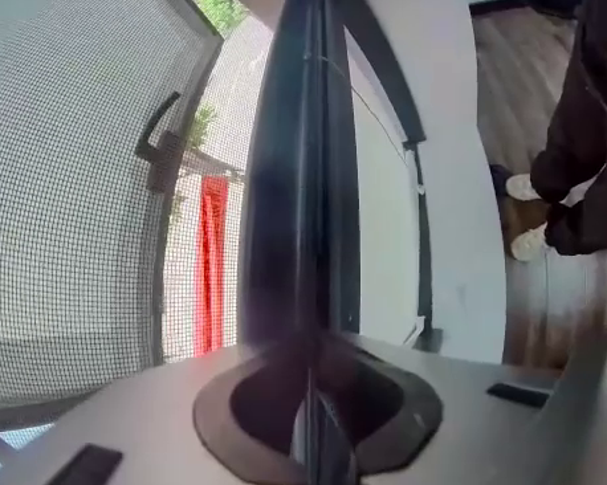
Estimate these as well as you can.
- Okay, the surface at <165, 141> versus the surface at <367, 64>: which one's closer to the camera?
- The surface at <165, 141> is closer.
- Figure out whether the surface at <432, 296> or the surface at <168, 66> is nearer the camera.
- It's the surface at <168, 66>.
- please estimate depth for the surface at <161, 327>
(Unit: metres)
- Roughly 0.293 m from the viewpoint.
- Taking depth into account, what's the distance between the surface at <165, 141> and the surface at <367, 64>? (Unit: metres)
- I'd say 0.600 m.
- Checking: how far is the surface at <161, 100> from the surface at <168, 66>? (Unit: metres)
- They're about 0.087 m apart.
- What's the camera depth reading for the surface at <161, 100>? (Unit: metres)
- Close to 0.296 m.
